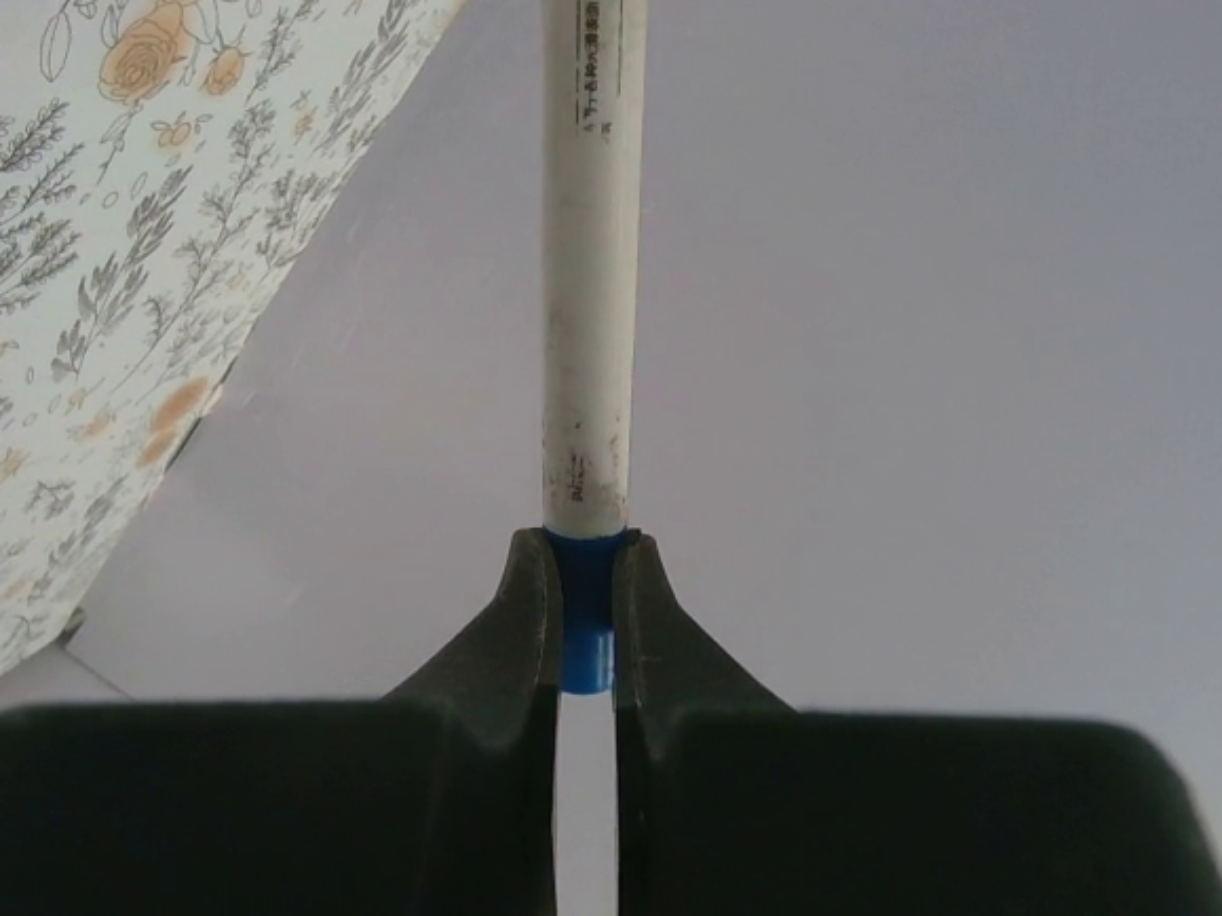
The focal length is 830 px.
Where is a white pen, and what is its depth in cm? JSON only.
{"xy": [598, 233], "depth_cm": 11.2}
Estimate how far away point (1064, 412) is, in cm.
43.1
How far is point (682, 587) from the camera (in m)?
0.511
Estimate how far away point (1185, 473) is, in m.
0.428
